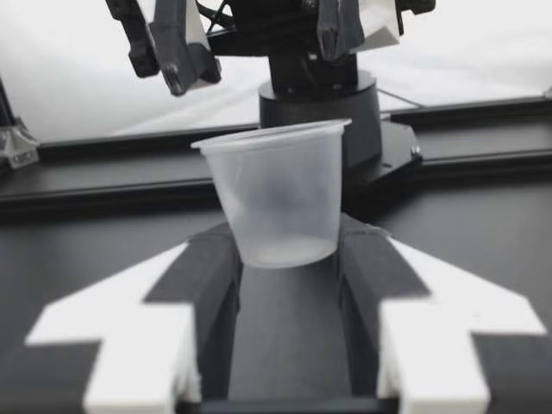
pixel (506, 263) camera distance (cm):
40.1
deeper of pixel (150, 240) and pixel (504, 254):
pixel (150, 240)
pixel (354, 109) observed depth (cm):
52.4
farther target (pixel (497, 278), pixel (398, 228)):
pixel (398, 228)
